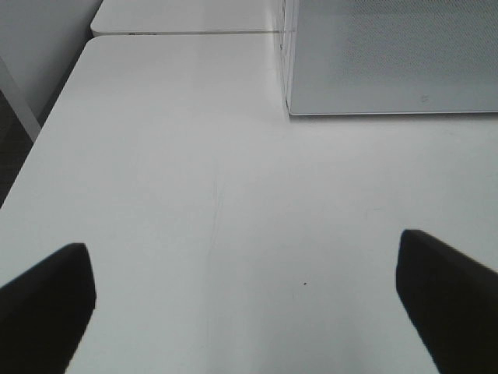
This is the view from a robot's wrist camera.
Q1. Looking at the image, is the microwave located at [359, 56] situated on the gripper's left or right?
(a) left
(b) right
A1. (b) right

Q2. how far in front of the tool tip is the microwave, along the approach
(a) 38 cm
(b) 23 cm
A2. (a) 38 cm

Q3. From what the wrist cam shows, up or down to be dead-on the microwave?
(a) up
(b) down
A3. (a) up

